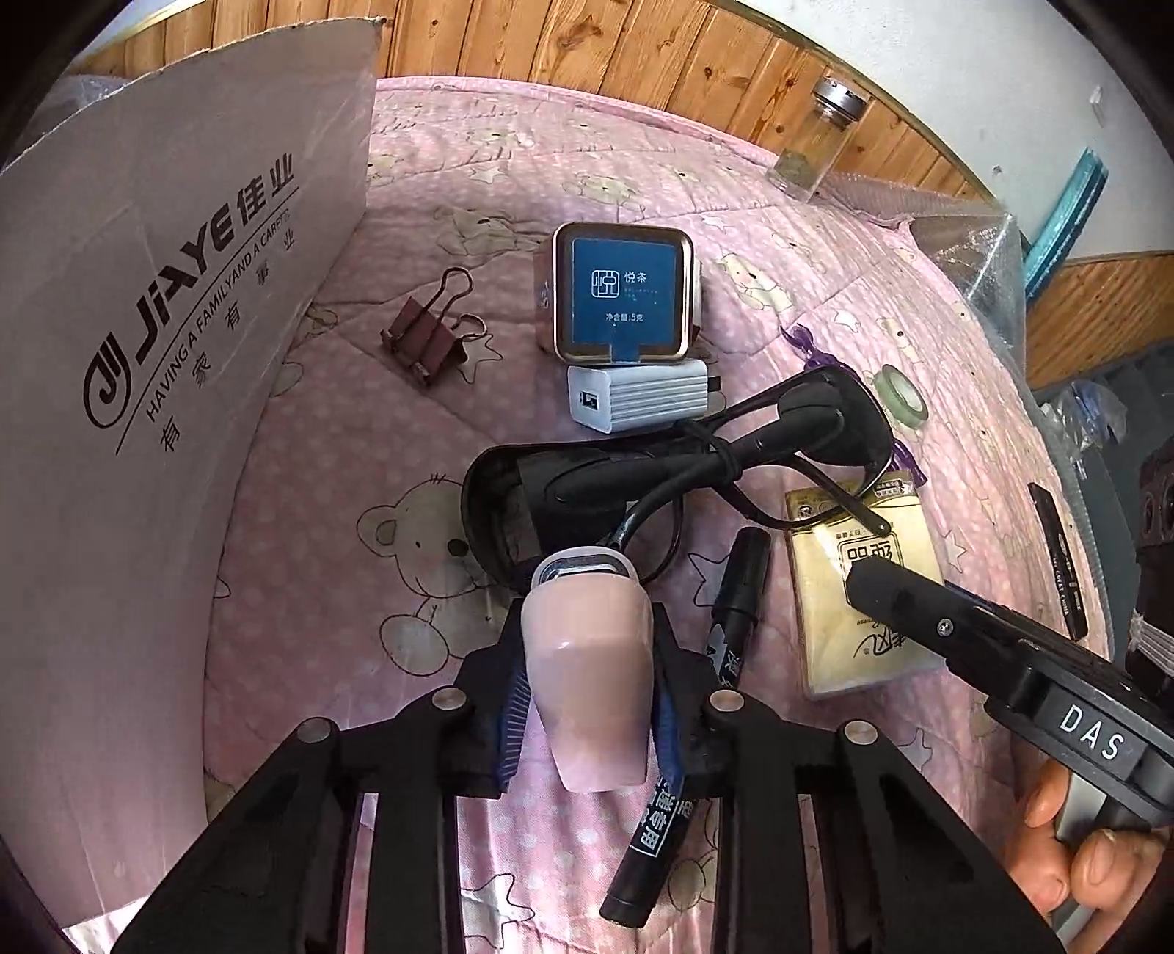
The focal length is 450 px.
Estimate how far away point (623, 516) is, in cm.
12.1
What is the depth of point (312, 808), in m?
0.045
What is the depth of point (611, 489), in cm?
12.2
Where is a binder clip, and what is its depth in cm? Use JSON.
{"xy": [426, 337], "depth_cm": 15.2}
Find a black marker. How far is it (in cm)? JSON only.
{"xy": [733, 645], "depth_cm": 12.7}
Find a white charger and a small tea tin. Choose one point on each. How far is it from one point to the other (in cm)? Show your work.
White charger: pixel (639, 396), depth ≈ 14.7 cm
Small tea tin: pixel (624, 293), depth ≈ 13.2 cm
Gap in the image plane ≈ 3.1 cm
Depth gap = 14.7 - 13.2 = 1.5 cm
Straight-line distance = √(gap in the image plane² + depth gap²) = √(3.1² + 1.5²) = 3.4 cm
